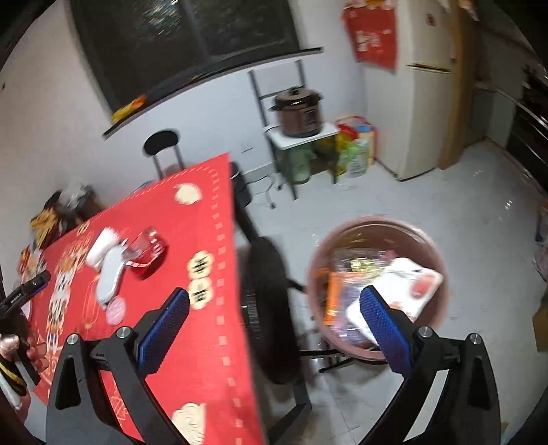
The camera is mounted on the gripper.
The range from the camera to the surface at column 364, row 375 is 69.5 cm.
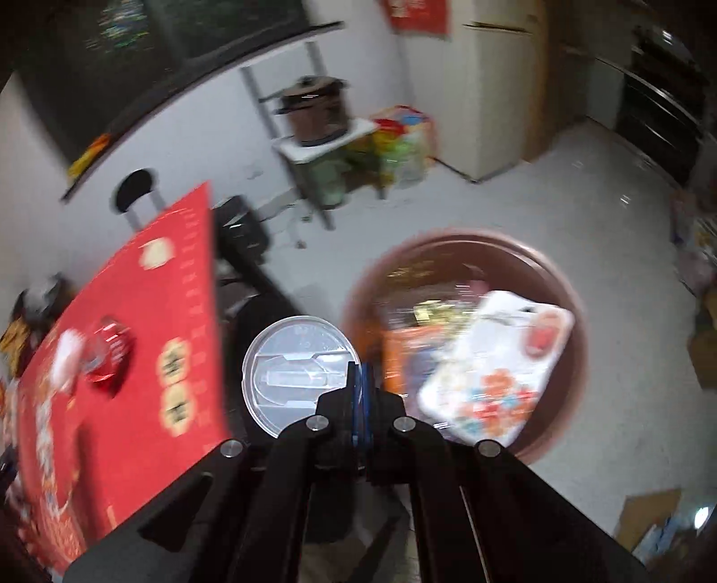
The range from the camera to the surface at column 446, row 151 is 131.0 cm.
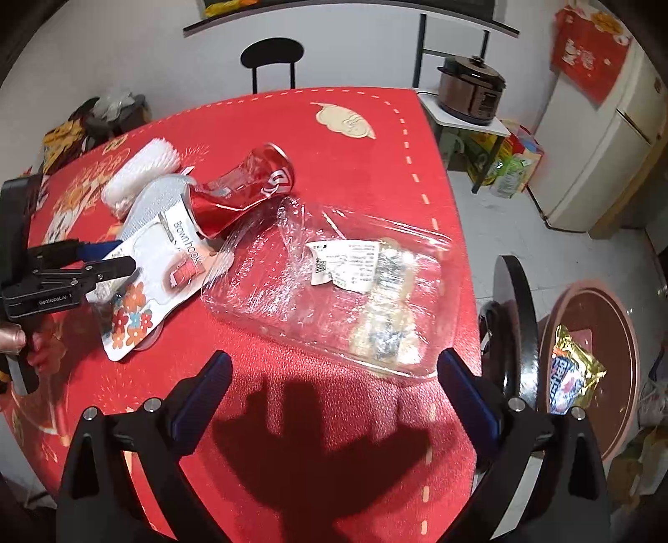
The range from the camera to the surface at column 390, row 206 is 23.3 cm.
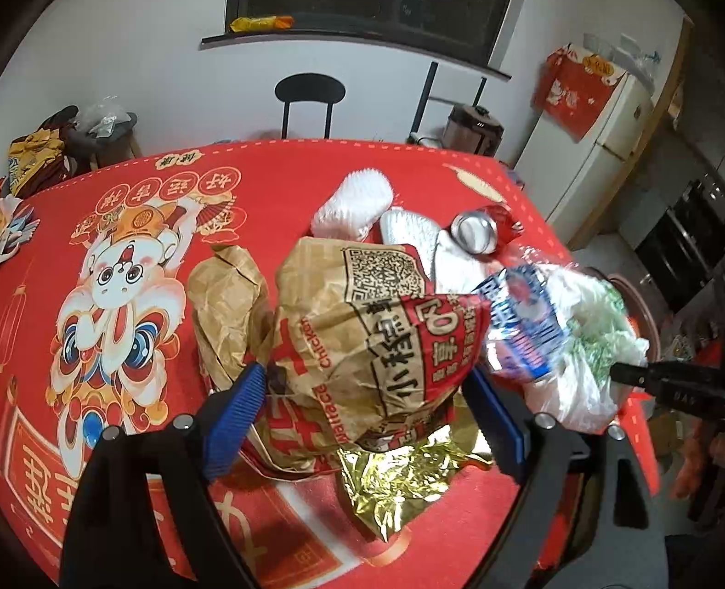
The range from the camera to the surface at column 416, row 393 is 9.3 cm.
